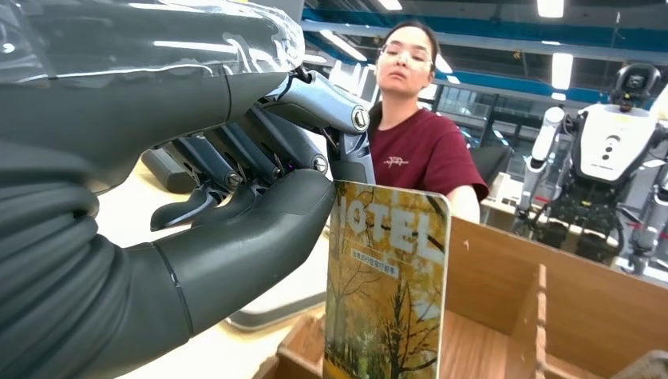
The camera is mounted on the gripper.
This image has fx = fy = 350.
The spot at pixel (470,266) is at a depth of 26.2 cm.
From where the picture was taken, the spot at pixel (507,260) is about 24.7 cm away.
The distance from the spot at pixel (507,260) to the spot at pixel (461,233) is 3.7 cm.
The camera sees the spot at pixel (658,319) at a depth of 20.3 cm.
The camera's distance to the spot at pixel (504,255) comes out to 24.8 cm.
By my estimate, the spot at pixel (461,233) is 26.4 cm from the camera.
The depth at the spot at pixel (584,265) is 22.0 cm.
